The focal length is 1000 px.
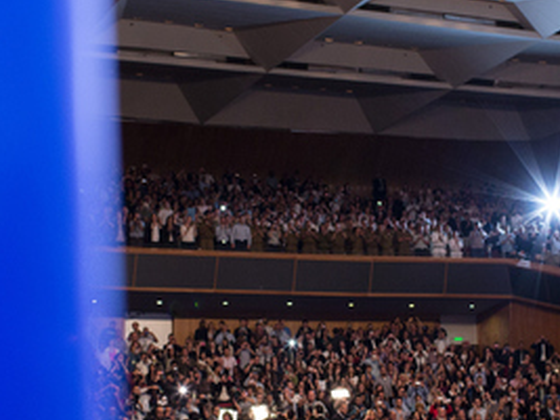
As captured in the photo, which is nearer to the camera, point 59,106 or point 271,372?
point 59,106

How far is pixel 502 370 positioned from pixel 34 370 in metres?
15.4

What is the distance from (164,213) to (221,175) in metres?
5.27

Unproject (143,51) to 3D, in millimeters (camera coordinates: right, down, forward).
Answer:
(-2695, -3147, 20387)

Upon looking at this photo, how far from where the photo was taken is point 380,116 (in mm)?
24610

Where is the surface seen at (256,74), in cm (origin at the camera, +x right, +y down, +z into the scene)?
(-47, -287, 2155)

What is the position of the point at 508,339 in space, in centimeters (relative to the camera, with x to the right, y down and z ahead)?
(518, 292, 2220)

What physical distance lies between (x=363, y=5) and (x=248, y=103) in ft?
20.8

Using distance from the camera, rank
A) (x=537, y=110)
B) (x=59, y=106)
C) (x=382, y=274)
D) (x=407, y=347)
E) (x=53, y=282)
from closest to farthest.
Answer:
(x=53, y=282) < (x=59, y=106) < (x=407, y=347) < (x=382, y=274) < (x=537, y=110)

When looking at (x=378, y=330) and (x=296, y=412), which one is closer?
(x=296, y=412)

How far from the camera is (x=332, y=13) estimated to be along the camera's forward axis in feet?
59.5

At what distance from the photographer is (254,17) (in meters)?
19.4

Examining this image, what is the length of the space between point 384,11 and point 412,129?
276 inches

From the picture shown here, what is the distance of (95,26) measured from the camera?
18.7 m

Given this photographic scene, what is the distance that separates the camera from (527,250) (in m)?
21.9

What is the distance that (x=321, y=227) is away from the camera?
21.3 meters

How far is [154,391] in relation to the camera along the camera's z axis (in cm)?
1376

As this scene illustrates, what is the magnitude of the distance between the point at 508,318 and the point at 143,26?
10.2m

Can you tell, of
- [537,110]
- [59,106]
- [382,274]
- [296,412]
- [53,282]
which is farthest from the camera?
[537,110]

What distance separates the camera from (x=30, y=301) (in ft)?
11.5

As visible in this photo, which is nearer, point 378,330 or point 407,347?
point 407,347

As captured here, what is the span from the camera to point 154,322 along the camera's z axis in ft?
70.7

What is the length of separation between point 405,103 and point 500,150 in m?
4.02
